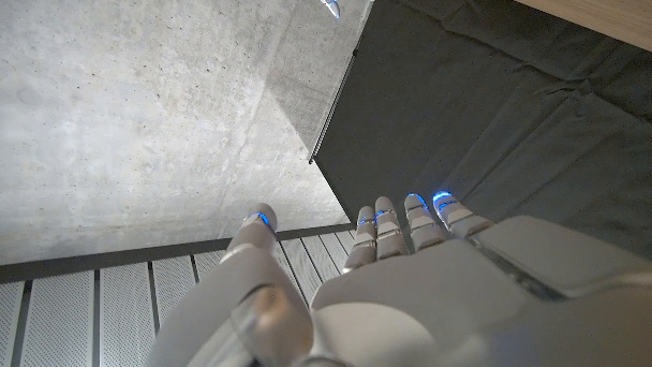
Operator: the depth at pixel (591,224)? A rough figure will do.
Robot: 53 centimeters
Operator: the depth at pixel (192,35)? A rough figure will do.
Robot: 79 centimeters
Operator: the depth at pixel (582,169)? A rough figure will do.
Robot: 54 centimeters
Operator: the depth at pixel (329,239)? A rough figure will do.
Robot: 201 centimeters
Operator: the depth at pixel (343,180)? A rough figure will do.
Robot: 119 centimeters
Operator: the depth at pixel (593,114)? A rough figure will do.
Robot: 52 centimeters
